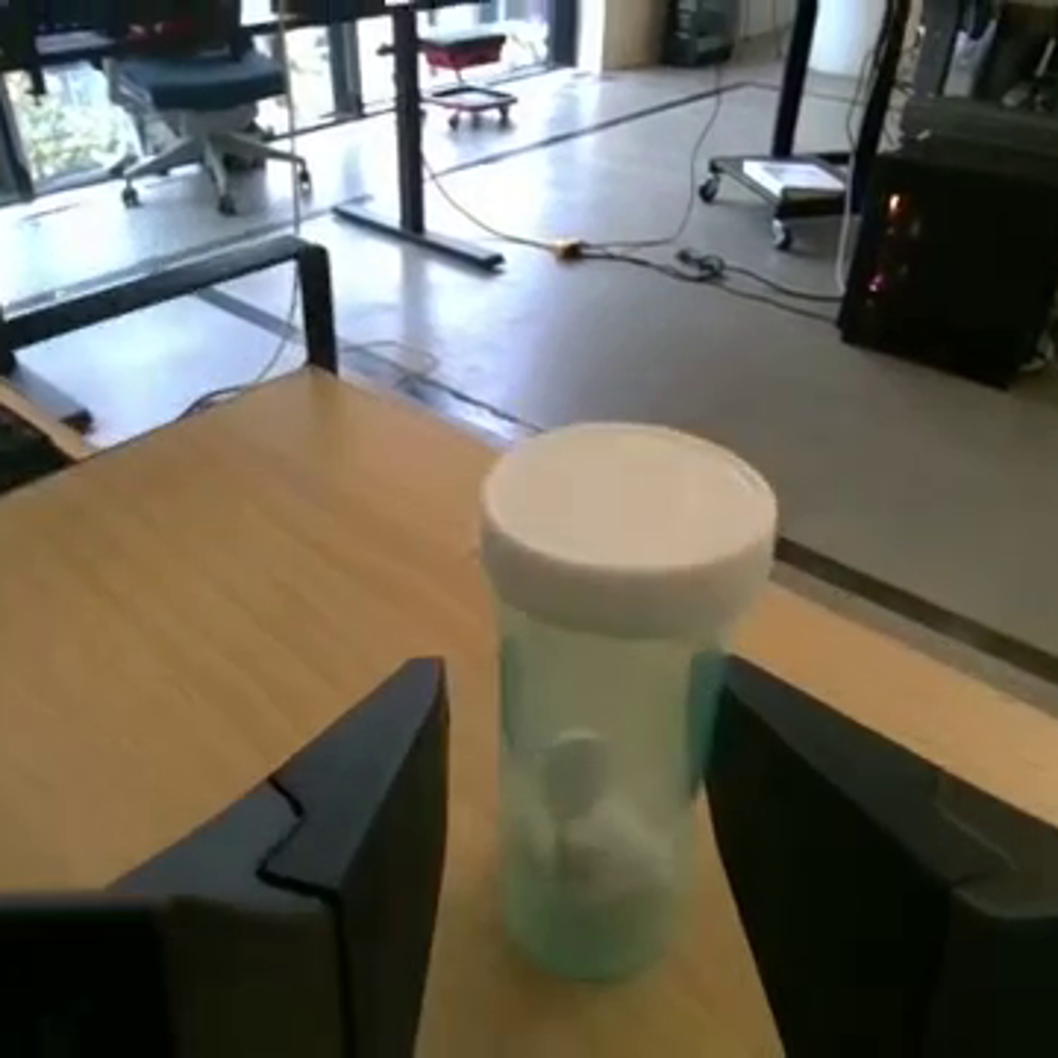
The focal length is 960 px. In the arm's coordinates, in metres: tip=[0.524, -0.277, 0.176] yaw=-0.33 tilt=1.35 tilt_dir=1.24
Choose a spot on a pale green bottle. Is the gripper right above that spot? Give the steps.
Pale green bottle: at (621, 692)
Going straight down, the gripper lands at: (591, 692)
Gap right in the picture ≈ 0.001 m
Gap up in the picture ≈ -0.018 m
Picture right, in the arm's axes = (cos(yaw), sin(yaw)) = (cos(-0.33), sin(-0.33)) = (0.946, -0.324)
Picture up, in the arm's axes = (-sin(yaw), cos(yaw)) = (0.324, 0.946)
Move = gap right × picture right + gap up × picture up = 0.001 × (0.946, -0.324) + (-0.018) × (0.324, 0.946) = (-0.005, -0.017) m
New position = tip + move = (0.524, -0.277) + (-0.005, -0.017) = (0.519, -0.294) m
Length of the move = √((-0.005)² + (-0.017)²) = 0.018 m
Lined up (within 0.02 m)? 0.018 < 0.02, so yes
